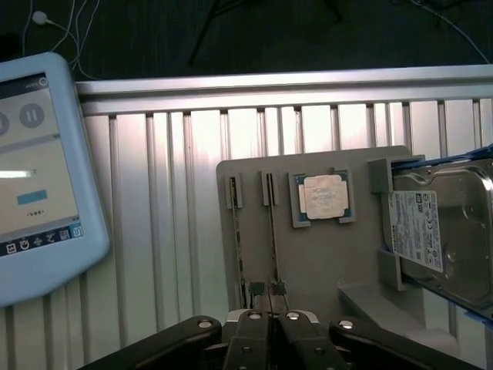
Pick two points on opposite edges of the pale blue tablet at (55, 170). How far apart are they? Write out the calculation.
Actual size ≈ 22.6 cm
Edges: (55, 53), (55, 288)
Size in pixels = 288 - 53 = 235 px
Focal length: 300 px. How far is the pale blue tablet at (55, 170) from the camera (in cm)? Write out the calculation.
Depth = focal length * actual size / size in pixels = 300 * 22.6 / 235 = 28.9 cm
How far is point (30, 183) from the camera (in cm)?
29.0
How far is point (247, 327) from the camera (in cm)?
9.6
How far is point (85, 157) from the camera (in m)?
0.29
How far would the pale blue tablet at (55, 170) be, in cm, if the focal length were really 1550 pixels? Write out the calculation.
Depth = focal length * actual size / size in pixels = 1550 * 22.6 / 235 = 149.1 cm
